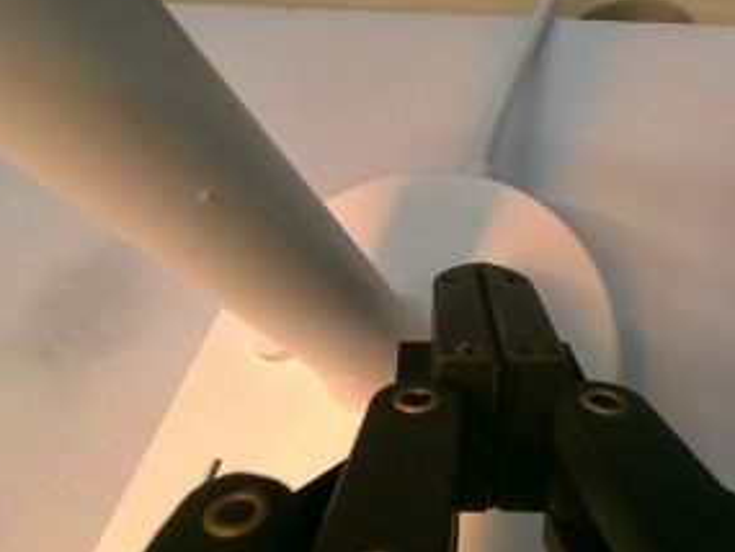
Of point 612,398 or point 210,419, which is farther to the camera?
point 210,419

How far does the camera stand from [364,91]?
0.21m

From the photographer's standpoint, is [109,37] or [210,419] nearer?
[109,37]

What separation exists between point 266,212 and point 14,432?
183 millimetres

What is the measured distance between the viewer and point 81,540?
0.17m

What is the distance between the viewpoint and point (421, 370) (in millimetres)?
85

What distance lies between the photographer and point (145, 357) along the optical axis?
0.641ft

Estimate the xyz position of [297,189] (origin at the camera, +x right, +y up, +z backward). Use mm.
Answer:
(-9, 12, -77)

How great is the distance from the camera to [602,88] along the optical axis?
0.17 m

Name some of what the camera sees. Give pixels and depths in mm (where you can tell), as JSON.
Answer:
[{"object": "lamp stem", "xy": [132, 153], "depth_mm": 57}, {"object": "white cord", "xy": [519, 76]}]

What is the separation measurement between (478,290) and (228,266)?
0.04 m

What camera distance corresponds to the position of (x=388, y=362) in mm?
88

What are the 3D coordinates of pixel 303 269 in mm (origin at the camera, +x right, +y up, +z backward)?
(-9, 1, -81)

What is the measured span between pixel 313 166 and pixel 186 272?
0.14 m

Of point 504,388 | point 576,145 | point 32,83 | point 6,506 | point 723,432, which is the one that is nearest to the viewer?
point 32,83

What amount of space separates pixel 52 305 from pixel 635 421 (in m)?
0.23

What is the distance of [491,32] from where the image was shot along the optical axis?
0.20 metres

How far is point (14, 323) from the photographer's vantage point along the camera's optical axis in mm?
234
